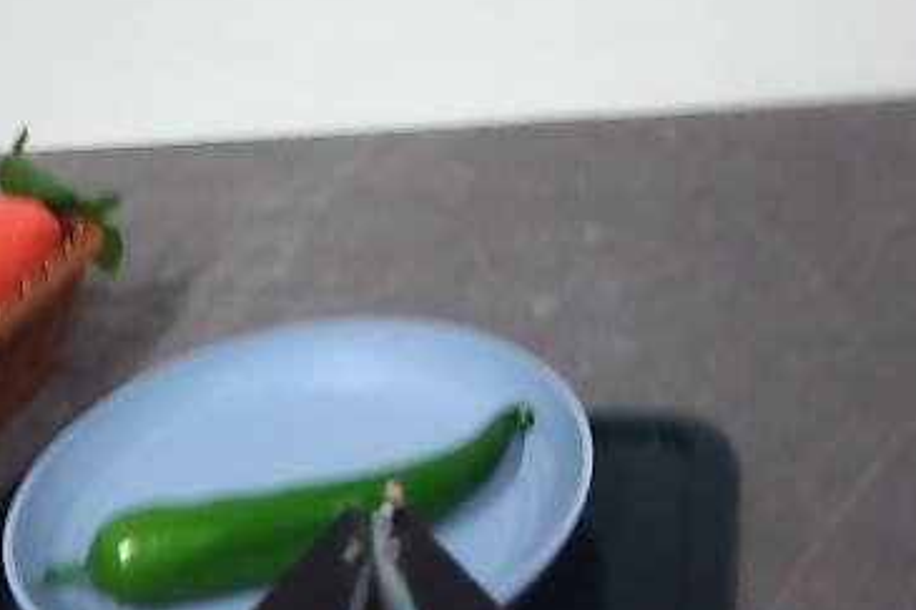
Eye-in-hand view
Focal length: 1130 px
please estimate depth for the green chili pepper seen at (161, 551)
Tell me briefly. Roughly 35.2 cm.
